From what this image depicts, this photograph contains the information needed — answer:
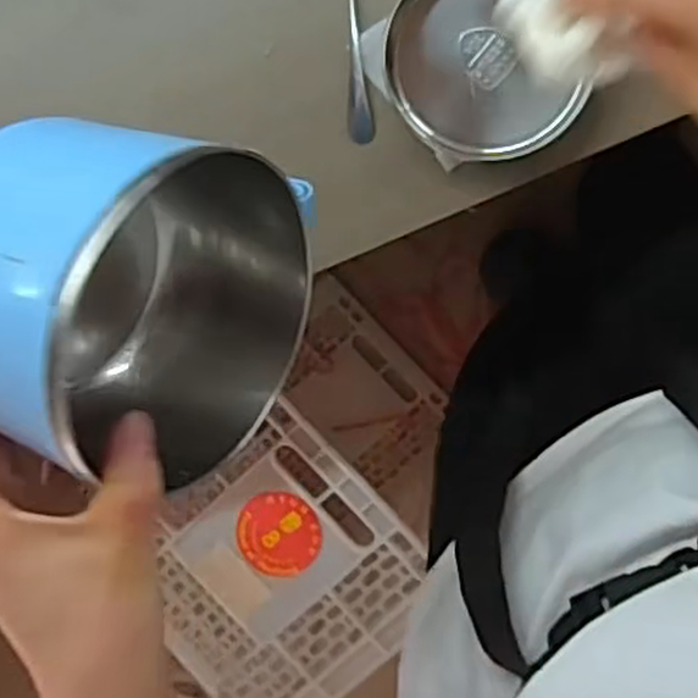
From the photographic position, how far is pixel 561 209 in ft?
3.89

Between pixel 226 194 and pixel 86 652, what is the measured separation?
19.6 cm

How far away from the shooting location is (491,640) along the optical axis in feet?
1.30

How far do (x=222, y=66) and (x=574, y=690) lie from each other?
425 mm

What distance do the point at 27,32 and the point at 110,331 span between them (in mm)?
304

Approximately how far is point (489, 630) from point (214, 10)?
41.6 centimetres

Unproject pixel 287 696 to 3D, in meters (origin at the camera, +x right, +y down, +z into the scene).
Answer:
(-0.065, 0.367, 1.015)

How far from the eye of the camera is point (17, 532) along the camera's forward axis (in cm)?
32.4

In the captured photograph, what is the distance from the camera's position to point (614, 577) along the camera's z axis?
37.3 centimetres

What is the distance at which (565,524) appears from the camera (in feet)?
1.30

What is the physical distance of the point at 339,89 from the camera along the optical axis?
1.764ft

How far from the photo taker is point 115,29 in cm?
56.3

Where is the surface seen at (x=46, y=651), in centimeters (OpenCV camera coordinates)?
(-10.7, 10.2, 32.8)

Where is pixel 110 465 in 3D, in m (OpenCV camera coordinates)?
(-0.082, 0.037, 0.307)

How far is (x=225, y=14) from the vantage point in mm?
547

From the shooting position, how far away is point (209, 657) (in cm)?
106.6

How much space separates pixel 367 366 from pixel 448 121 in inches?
35.22
